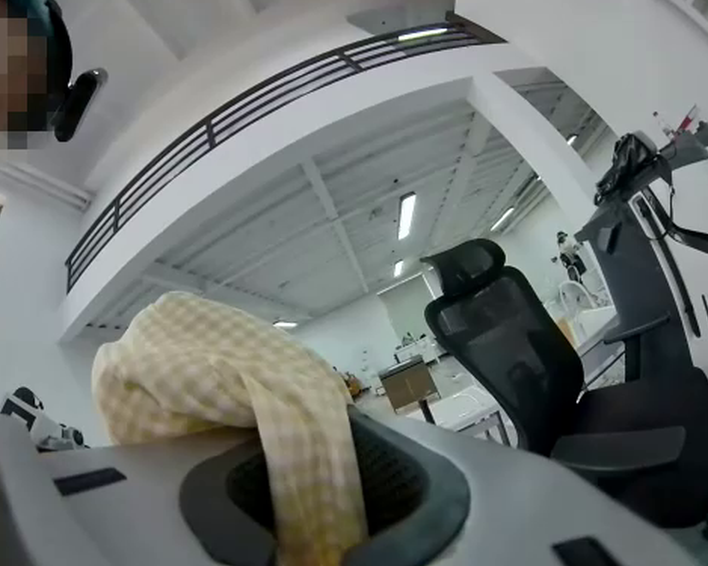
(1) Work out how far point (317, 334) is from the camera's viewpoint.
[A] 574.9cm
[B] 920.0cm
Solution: [A] 574.9cm
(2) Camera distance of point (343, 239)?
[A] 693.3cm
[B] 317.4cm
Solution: [B] 317.4cm
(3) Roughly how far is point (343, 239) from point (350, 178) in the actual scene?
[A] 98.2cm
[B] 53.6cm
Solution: [A] 98.2cm
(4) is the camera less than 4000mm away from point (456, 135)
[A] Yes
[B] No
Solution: [A] Yes
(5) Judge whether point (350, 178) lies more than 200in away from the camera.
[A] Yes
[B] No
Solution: [B] No
